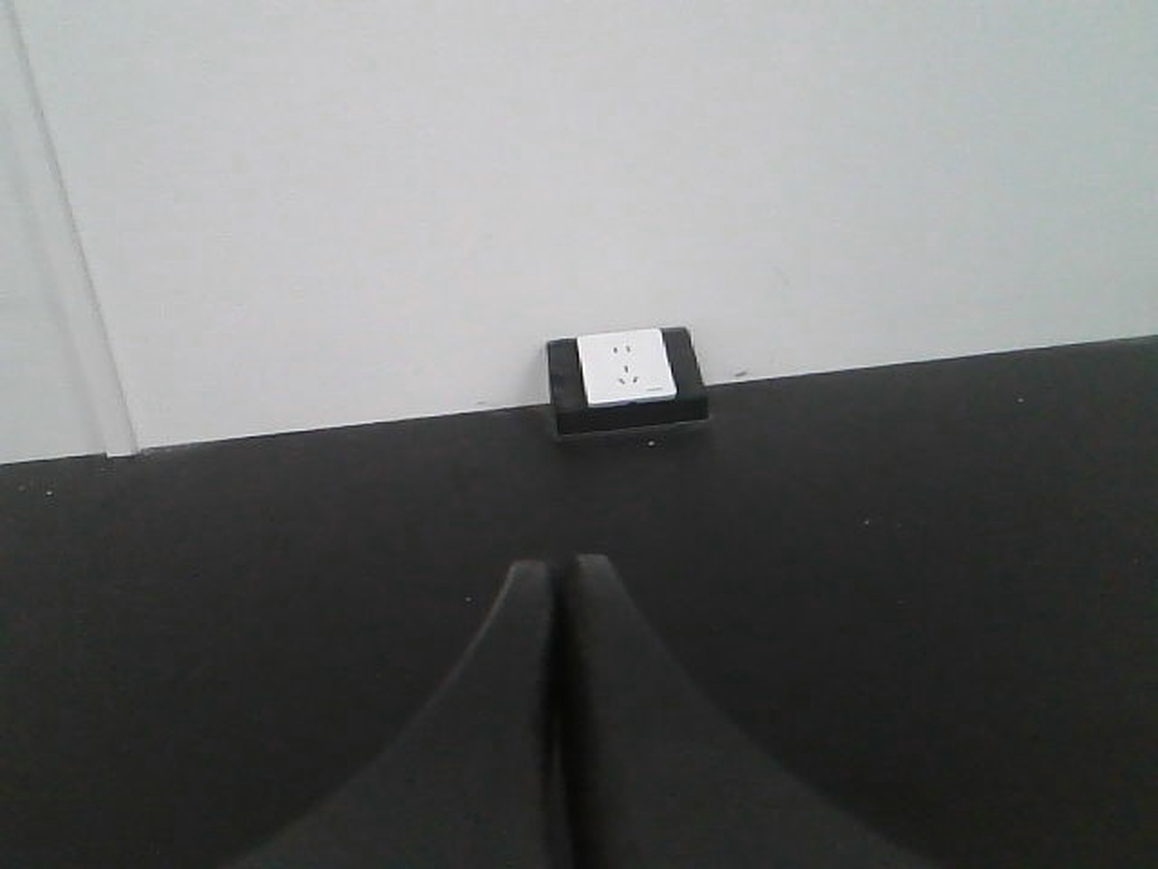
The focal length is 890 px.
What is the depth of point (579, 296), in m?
0.898
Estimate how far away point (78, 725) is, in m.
0.512
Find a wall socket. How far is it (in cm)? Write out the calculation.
Pixel: (625, 366)
Edge pixels: (582, 372), (668, 363)
Span in pixels = √((668 - 582)² + (372 - 363)²) = 86 px
True span ≈ 8.6 cm
Distance = focal length · true span / span in pixels = 890 · 8.6 / 86 = 89.0 cm
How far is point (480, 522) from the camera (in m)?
0.700
